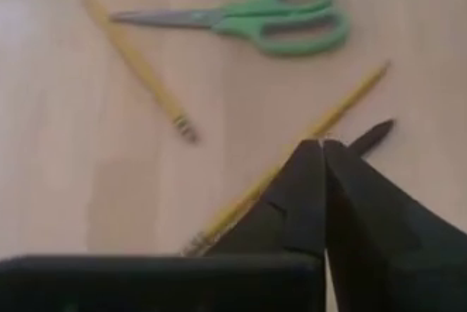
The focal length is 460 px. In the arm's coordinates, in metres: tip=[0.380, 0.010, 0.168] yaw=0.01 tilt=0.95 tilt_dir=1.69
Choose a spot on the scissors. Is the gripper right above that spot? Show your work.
Scissors: at (292, 28)
Spot straight below the gripper: (345, 299)
Offset right in the picture ~ -0.025 m
Offset up in the picture ~ 0.188 m
Picture right, in the arm's axes = (cos(yaw), sin(yaw)) = (cos(0.01), sin(0.01)) = (1.000, 0.010)
Picture up, in the arm's axes = (-sin(yaw), cos(yaw)) = (-0.010, 1.000)
Move = offset right * picture right + offset up * picture up = -0.025 * (1.000, 0.010) + 0.188 * (-0.010, 1.000) = (-0.027, 0.188) m
Goal = tip + move = (0.380, 0.010) + (-0.027, 0.188) = (0.353, 0.198) m
Distance to move = sqrt((-0.027)**2 + 0.188**2) = 0.190 m
Lined up (within 0.02 m)? 0.190 >= 0.02, so no
